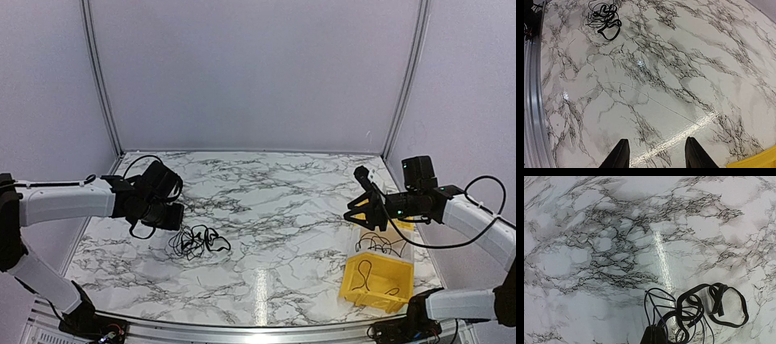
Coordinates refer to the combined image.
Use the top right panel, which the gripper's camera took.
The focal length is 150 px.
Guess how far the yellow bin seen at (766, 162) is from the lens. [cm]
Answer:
16.2 cm
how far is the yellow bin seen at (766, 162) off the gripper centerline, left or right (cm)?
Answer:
17.0 cm right
